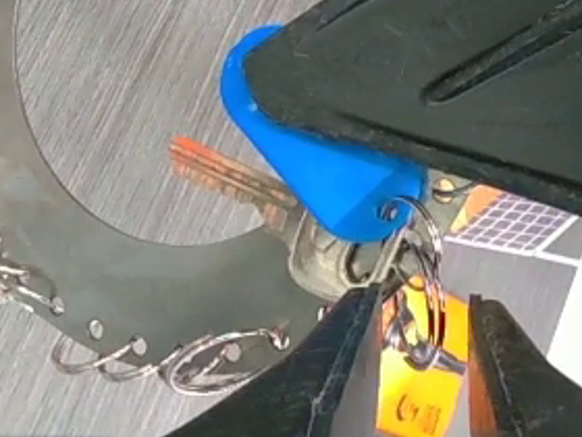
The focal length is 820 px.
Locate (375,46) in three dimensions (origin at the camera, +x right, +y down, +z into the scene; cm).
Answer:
(1.5, -2.9, 13.9)

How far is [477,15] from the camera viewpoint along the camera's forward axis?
0.13 meters

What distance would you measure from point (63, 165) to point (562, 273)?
47.8cm

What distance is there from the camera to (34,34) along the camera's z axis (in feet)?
1.16

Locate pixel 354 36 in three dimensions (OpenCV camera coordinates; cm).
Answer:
(1.1, -3.1, 14.0)

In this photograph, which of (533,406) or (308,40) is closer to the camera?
(533,406)

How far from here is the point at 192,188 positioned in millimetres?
419

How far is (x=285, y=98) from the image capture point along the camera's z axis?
0.15 metres

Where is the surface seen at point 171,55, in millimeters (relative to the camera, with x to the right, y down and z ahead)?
(-55, -77, 398)

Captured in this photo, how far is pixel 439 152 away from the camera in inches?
5.30

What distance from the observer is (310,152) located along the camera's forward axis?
0.15 meters

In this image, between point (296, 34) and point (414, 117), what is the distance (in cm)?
2.7

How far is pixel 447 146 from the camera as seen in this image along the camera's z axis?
135 millimetres

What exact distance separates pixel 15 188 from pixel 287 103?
0.08 m

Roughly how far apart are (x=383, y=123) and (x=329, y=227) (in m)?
0.02

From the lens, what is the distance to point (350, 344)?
112mm

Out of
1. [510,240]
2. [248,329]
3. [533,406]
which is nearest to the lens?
[533,406]

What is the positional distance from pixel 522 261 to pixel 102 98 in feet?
1.29

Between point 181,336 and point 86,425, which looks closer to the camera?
point 181,336

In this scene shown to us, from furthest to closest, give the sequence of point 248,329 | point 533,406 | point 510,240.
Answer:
point 510,240 → point 248,329 → point 533,406

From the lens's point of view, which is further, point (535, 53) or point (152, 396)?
point (152, 396)

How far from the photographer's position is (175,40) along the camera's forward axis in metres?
0.40
